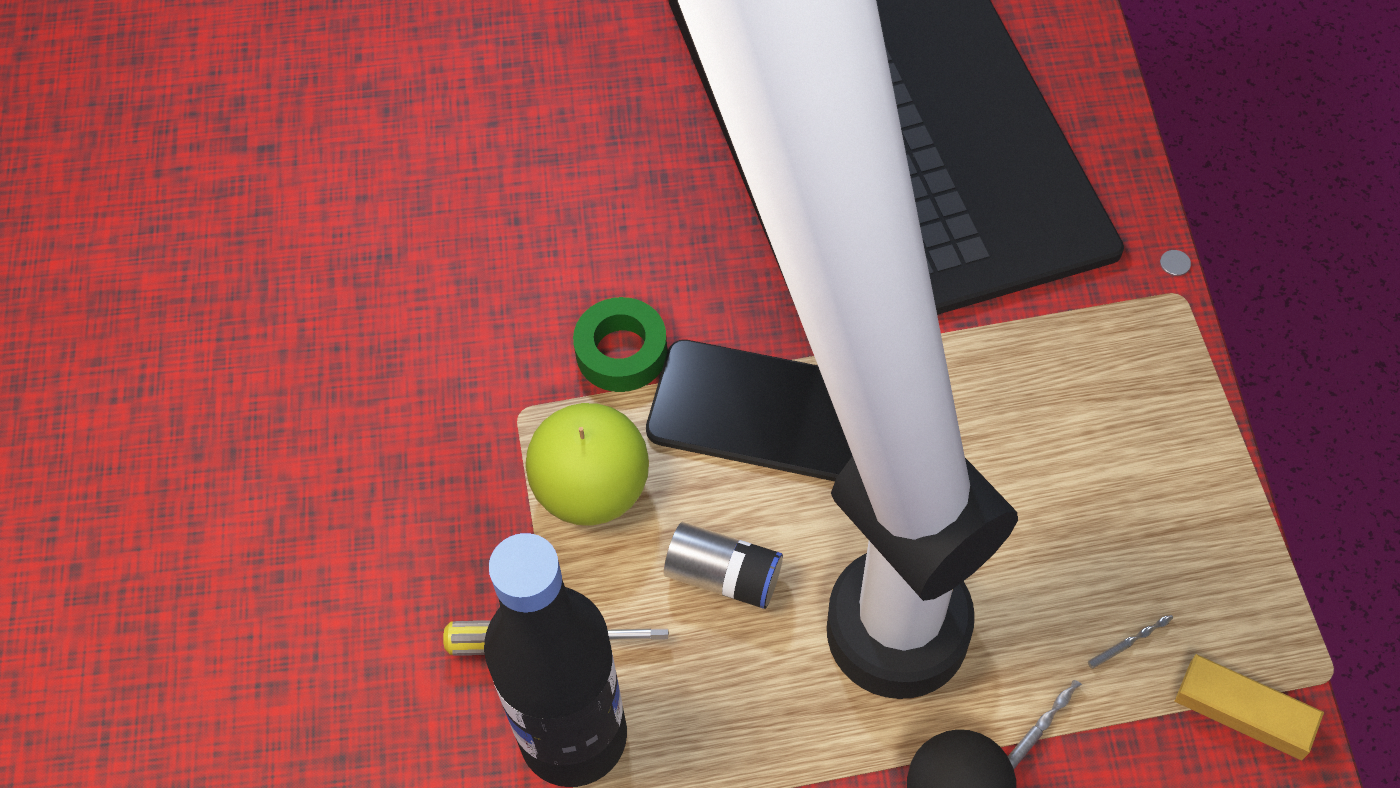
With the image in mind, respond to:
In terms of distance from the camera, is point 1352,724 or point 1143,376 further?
point 1352,724

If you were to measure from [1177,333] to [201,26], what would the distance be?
705 mm

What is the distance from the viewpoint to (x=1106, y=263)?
3.463ft

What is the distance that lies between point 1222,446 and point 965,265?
0.192 m

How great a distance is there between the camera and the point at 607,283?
3.489 feet

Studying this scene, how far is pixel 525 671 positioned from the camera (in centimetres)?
76.8

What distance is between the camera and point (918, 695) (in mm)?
915

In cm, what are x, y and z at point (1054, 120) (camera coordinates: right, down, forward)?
(23.6, -18.2, 110.4)

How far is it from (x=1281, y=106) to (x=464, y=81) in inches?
55.29

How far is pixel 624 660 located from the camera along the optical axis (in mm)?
936

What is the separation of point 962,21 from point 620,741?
1.838ft

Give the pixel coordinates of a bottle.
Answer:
[553, 667]

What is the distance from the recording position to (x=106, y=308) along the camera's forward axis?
3.490ft

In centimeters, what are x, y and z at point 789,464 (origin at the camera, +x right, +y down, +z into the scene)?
(5.3, 4.2, 98.6)

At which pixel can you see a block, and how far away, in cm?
(1249, 707), 89.5 cm

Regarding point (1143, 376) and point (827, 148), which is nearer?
point (827, 148)

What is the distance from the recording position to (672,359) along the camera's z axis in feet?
3.357

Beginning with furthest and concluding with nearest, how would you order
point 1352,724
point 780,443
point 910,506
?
point 1352,724 → point 780,443 → point 910,506

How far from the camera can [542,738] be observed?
829mm
